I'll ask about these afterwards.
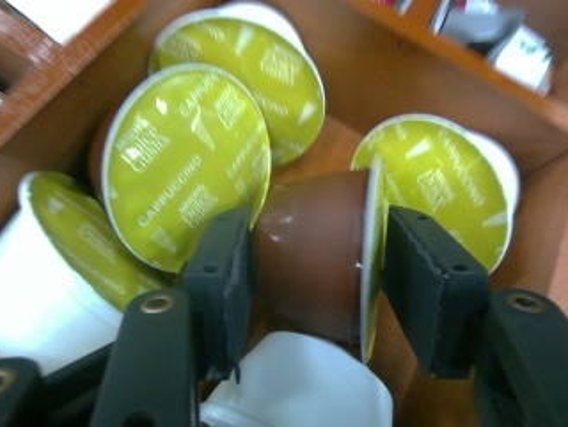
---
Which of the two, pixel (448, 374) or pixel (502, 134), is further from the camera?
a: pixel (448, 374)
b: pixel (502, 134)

b

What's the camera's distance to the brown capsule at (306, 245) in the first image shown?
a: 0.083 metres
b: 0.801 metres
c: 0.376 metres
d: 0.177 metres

a

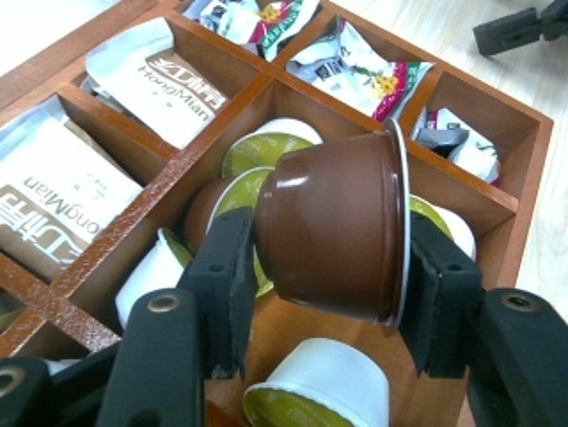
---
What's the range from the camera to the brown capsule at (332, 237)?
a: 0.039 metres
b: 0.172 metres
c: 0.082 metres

c

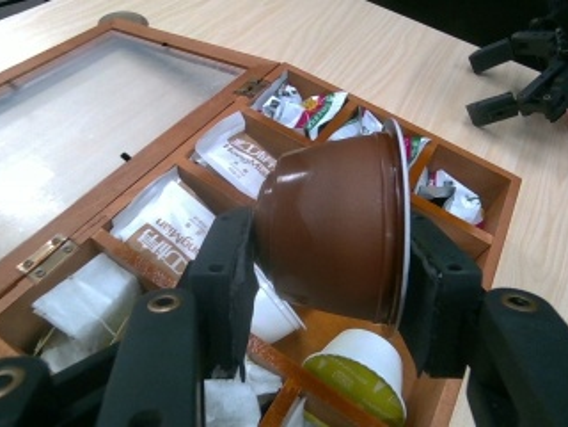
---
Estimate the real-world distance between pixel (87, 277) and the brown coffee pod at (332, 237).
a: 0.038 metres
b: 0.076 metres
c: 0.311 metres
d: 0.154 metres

d

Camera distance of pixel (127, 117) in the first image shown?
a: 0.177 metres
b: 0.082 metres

b

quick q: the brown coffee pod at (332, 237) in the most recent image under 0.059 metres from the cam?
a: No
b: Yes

a

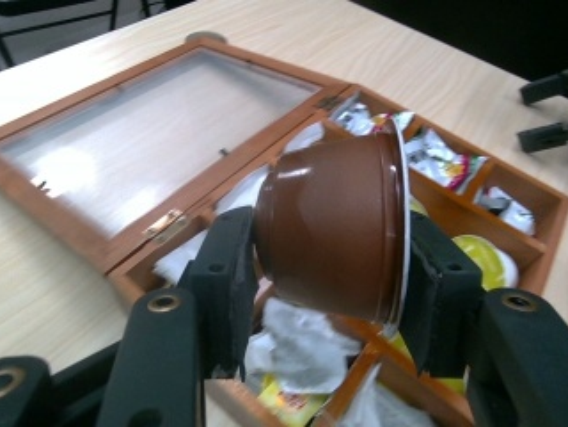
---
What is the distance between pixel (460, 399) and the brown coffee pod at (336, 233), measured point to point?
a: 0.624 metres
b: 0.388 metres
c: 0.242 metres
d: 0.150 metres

d

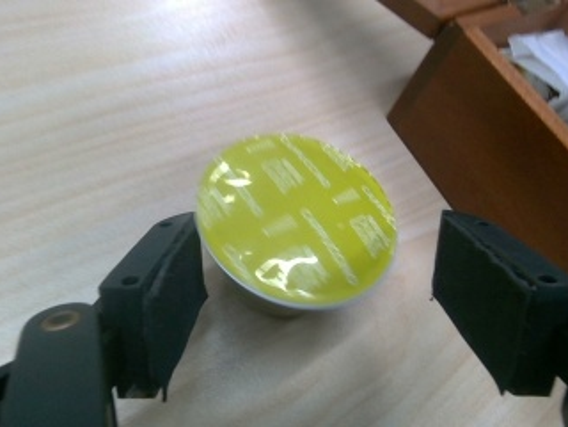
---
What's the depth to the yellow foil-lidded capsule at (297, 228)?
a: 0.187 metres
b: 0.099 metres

b

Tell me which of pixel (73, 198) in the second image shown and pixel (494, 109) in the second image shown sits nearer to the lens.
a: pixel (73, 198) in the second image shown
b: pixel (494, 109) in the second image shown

a

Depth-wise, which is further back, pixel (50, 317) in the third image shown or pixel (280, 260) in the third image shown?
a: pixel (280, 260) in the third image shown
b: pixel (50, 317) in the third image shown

b

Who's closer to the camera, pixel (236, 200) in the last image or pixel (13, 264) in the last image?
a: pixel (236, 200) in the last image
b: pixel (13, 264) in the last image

a

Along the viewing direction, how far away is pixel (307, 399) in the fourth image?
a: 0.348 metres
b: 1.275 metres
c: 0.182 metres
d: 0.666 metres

c

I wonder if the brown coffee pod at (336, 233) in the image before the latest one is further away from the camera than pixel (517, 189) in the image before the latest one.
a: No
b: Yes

a

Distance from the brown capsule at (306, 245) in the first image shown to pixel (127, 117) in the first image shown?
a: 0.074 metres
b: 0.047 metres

b

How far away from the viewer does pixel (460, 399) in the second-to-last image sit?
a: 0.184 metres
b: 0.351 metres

a

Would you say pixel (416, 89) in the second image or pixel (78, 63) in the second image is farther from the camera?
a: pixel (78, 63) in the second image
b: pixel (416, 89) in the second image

b

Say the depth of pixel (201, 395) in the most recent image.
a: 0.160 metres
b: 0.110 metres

b

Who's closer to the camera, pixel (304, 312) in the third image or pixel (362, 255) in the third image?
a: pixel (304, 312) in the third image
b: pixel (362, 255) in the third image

b

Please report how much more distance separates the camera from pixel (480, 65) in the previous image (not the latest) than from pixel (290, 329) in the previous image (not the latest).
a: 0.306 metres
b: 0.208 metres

a

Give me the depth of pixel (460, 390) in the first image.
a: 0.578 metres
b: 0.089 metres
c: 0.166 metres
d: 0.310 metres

b

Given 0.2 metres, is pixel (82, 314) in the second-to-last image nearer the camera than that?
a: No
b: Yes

a

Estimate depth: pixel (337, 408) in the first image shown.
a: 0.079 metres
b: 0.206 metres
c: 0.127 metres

a

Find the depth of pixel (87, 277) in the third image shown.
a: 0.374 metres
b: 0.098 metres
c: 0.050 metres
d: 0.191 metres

d

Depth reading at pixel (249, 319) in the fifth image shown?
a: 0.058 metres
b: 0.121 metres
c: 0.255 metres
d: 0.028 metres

b

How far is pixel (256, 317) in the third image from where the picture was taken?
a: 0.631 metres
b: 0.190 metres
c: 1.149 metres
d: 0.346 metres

b

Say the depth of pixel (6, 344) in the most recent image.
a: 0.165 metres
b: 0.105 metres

b

